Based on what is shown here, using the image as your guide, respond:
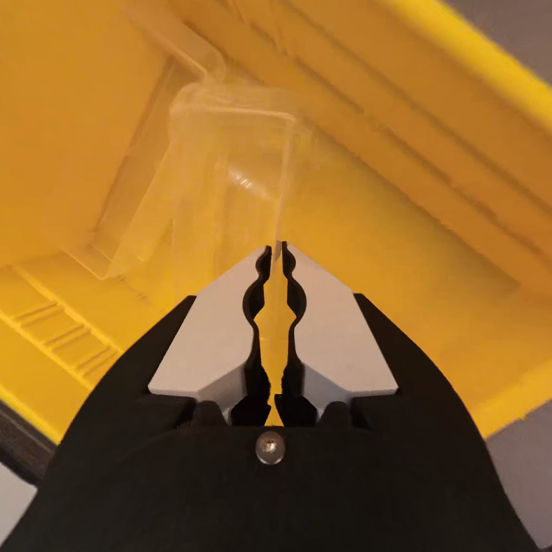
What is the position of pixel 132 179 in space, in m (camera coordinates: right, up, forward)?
(-0.107, 0.072, 0.190)

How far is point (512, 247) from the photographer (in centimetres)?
11.8

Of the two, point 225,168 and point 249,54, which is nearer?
point 249,54

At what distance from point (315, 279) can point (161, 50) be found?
0.168 m

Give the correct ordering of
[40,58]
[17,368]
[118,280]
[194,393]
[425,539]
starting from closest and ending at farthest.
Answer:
[425,539] < [194,393] < [40,58] < [17,368] < [118,280]

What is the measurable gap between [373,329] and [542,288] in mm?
123

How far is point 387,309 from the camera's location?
0.177m

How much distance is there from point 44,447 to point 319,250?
2.346 metres

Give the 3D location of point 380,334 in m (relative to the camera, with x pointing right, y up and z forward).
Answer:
(0.032, -0.018, 0.080)

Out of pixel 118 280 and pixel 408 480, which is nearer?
pixel 408 480

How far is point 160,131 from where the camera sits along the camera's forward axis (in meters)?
0.176

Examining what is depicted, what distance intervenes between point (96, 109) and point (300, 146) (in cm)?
12.0

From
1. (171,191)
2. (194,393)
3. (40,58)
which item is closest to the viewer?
(194,393)

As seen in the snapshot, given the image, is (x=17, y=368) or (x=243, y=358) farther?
(x=17, y=368)

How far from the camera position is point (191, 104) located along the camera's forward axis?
154 mm

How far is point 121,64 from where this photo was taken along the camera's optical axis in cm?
14.0

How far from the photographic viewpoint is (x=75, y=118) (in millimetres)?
141

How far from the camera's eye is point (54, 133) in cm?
13.8

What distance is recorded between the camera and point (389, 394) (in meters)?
0.064

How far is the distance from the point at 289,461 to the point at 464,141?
100mm

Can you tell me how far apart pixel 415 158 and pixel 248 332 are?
10.0 centimetres

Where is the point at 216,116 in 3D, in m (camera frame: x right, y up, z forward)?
(-0.036, 0.098, 0.154)

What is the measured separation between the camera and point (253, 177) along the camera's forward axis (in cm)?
16.7
